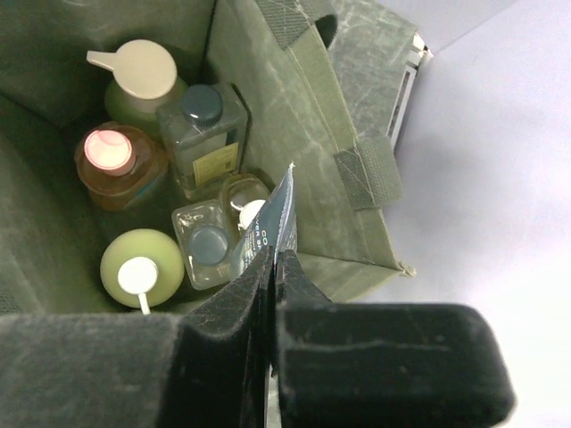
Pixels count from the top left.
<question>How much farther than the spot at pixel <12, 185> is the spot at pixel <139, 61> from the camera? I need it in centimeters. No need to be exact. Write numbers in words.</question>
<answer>Five centimetres</answer>
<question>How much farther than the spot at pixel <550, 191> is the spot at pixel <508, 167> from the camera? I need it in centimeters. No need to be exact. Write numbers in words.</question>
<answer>Five centimetres</answer>
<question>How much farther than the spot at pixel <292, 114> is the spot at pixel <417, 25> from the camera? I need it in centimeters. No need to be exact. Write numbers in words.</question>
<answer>Thirty-three centimetres</answer>
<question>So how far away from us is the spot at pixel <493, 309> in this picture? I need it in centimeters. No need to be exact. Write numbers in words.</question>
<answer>Thirty-four centimetres</answer>
